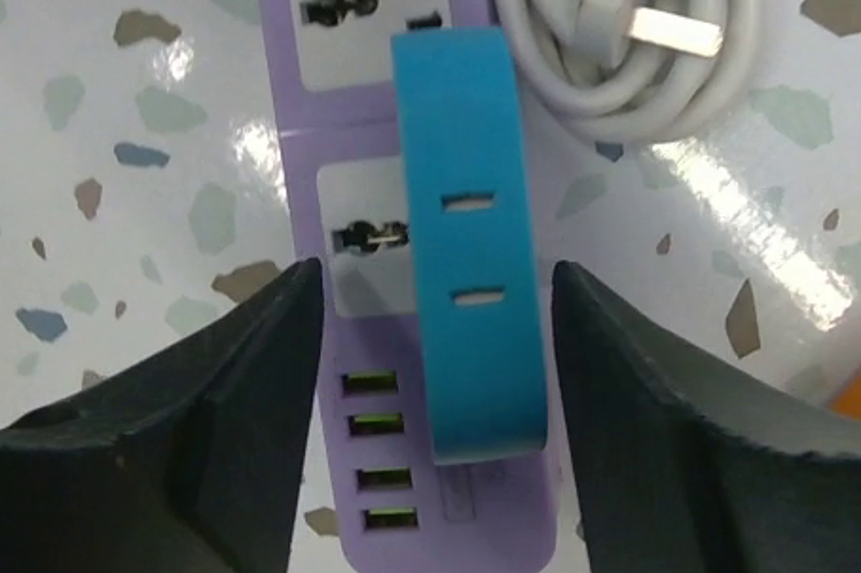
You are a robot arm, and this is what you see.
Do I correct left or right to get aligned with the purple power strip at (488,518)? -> right
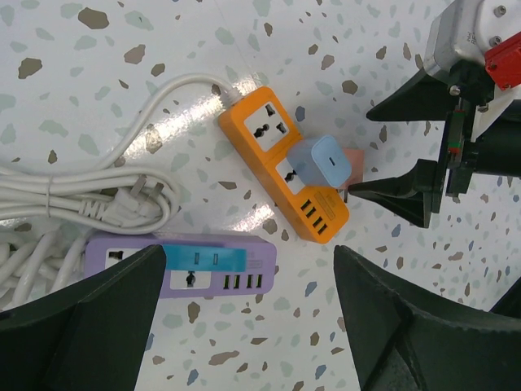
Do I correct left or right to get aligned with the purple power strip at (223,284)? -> left
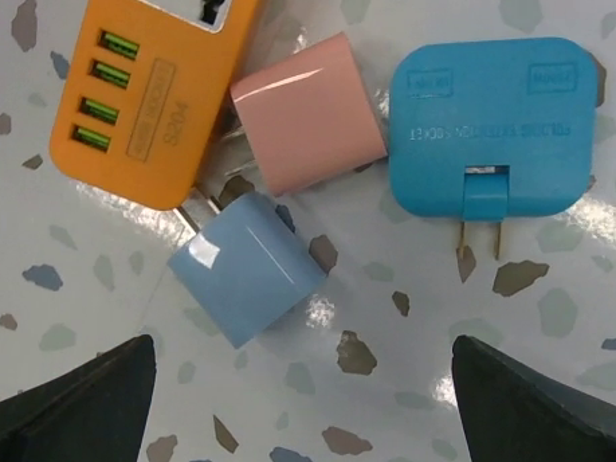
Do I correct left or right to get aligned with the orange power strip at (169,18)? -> left
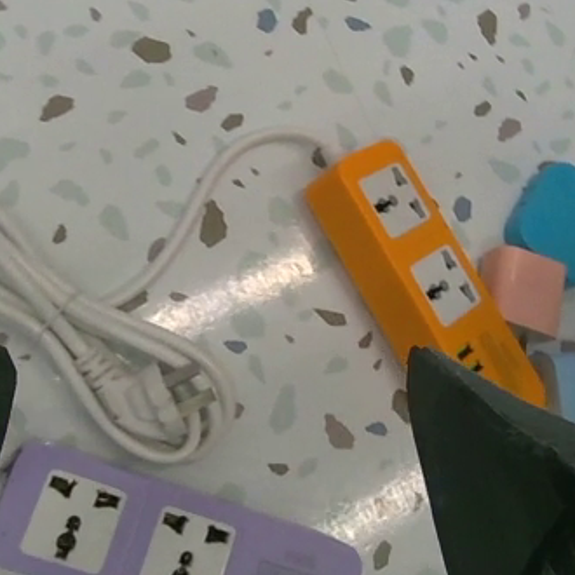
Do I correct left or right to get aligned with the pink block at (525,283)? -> right
